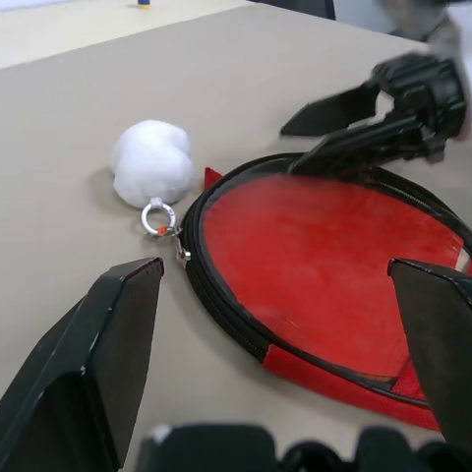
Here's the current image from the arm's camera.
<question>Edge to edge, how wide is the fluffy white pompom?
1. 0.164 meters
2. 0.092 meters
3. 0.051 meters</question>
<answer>3</answer>
